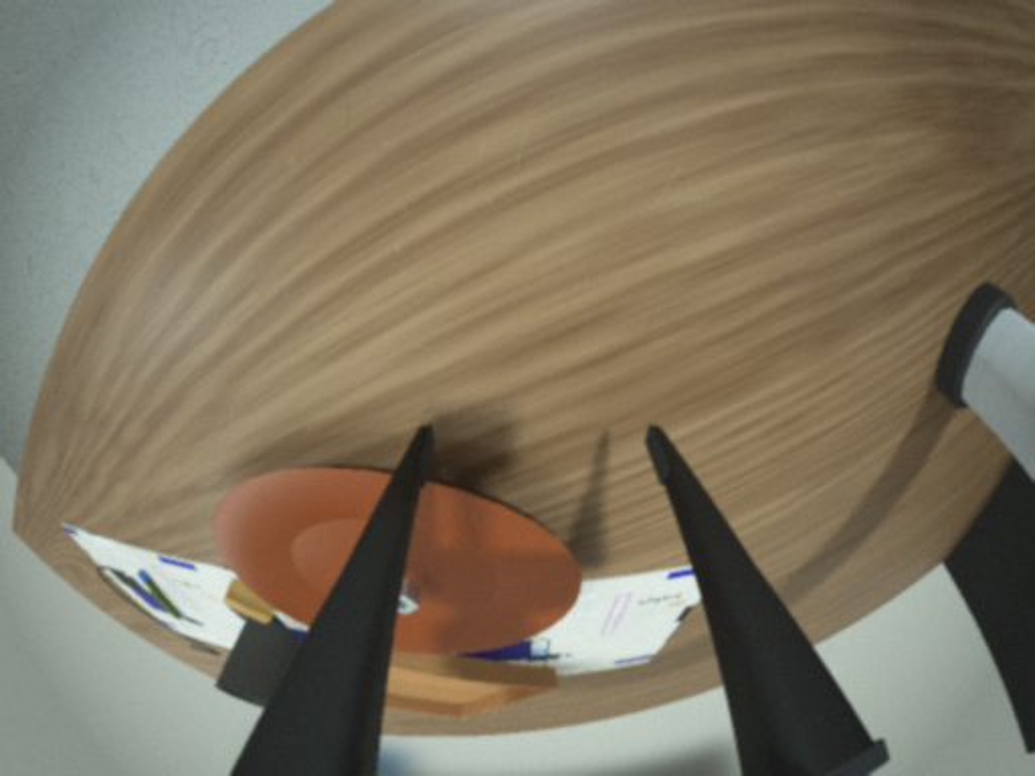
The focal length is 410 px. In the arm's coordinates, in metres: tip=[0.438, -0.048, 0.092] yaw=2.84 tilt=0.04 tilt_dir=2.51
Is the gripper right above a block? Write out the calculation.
Block: pixel (247, 601)
Where the gripper would land: (532, 370)
Offset right in the image ≈ -0.210 m
Offset up in the image ≈ -0.194 m
Image right, in the arm's axes = (cos(yaw), sin(yaw)) = (cos(2.84), sin(2.84)) = (-0.955, 0.297)
Image up, in the arm's axes = (-sin(yaw), cos(yaw)) = (-0.297, -0.955)
Move = offset right · image right + offset up · image up = -0.210 · (-0.955, 0.297) + (-0.194) · (-0.297, -0.955) = (0.258, 0.123) m
Goal = tip + move = (0.438, -0.048) + (0.258, 0.123) = (0.696, 0.075) m
Length of the move = √(0.258² + 0.123²) = 0.286 m
Lined up (within 0.02 m)? 0.286 ≥ 0.02, so no
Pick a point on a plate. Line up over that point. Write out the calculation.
Plate: pixel (451, 562)
Where the gripper would land: (532, 370)
Offset right in the image ≈ -0.039 m
Offset up in the image ≈ -0.122 m
Image right, in the arm's axes = (cos(yaw), sin(yaw)) = (cos(2.84), sin(2.84)) = (-0.955, 0.297)
Image up, in the arm's axes = (-sin(yaw), cos(yaw)) = (-0.297, -0.955)
Move = offset right · image right + offset up · image up = -0.039 · (-0.955, 0.297) + (-0.122) · (-0.297, -0.955) = (0.073, 0.105) m
Goal = tip + move = (0.438, -0.048) + (0.073, 0.105) = (0.511, 0.057) m
Length of the move = √(0.073² + 0.105²) = 0.128 m
Lined up to begin with (within 0.02 m)? 0.128 ≥ 0.02, so no
